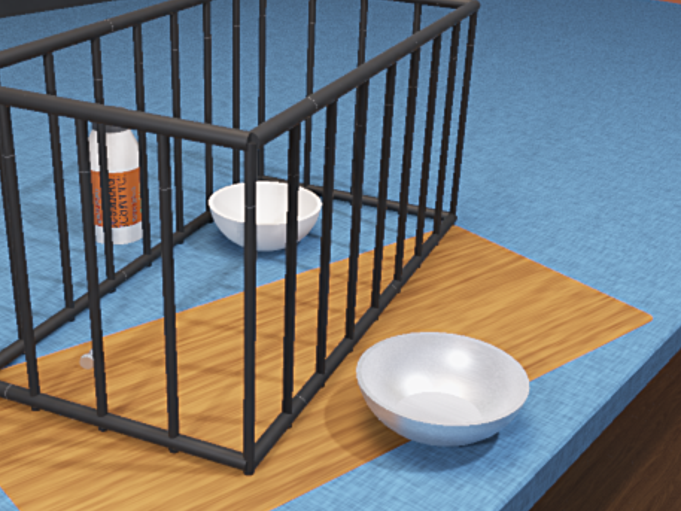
Operator: Along the viewing direction, how far away is the bowl at x=441, y=388? Measure in cm.
Robot: 62.1
Operator: Depth of point x=319, y=379 from the viewer? Measure in cm.
Robot: 61.6
Operator: Are the camera and point x=246, y=364 separated by more than 90 centimetres?
Robot: no
Operator: Given 300 centimetres, is point x=121, y=51 nearer the camera than that?
Robot: yes
